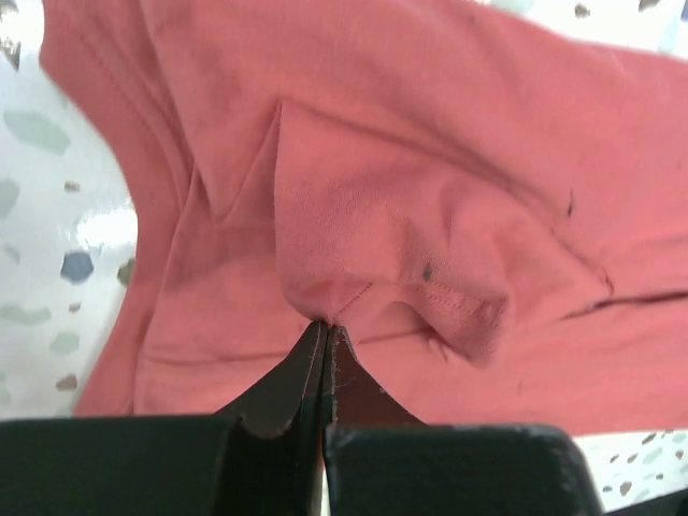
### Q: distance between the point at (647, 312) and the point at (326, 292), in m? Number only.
0.210

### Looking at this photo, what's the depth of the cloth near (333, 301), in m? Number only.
0.176

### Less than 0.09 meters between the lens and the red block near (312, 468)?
not in the image

